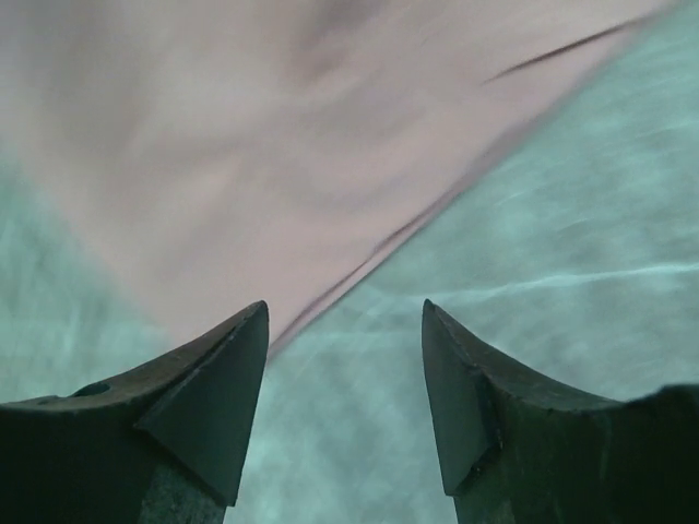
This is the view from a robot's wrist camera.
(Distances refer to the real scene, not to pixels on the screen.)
| Euclidean the spot at pixel (642,259)–the spot at pixel (134,200) | 0.29 m |
| point-to-point distance the spot at pixel (406,117)–the spot at pixel (85,142) | 0.18 m |
| the spot at pixel (197,137) depth estimate | 0.24 m |
